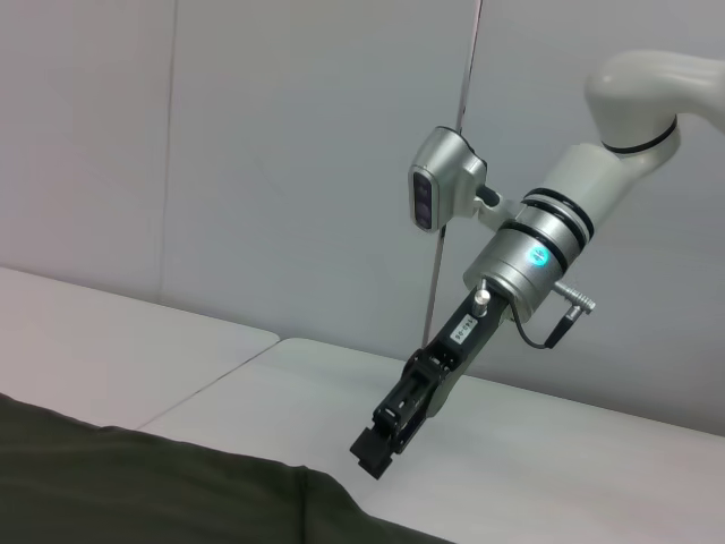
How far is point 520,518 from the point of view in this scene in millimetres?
523

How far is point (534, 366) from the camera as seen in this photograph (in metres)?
0.791

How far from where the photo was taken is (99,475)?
50.2cm

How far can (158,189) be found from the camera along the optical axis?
89.3 centimetres

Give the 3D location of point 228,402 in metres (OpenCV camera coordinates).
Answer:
(-0.120, 0.121, 0.654)

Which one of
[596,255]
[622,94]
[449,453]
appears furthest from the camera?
[596,255]

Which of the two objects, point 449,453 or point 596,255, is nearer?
point 449,453

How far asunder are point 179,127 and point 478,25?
1.251ft

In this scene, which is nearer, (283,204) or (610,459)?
(610,459)

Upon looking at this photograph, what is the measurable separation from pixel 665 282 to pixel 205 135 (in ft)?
1.826

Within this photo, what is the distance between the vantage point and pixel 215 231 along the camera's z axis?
880 millimetres

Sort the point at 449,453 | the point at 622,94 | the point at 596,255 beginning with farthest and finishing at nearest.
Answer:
the point at 596,255 > the point at 449,453 > the point at 622,94

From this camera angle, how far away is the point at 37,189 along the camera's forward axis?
0.946 m

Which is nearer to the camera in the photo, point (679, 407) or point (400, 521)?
point (400, 521)

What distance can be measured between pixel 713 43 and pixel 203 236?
0.608 m

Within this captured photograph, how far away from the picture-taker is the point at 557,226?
494mm

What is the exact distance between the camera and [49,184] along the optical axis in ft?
3.078

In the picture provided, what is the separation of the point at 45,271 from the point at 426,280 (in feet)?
1.774

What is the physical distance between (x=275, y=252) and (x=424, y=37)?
0.306 meters

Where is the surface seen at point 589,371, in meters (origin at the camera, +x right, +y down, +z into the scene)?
(0.261, 0.107, 0.772)

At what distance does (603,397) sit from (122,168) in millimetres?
652

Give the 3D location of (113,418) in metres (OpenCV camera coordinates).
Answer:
(-0.206, 0.123, 0.595)

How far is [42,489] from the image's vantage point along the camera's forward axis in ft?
1.570
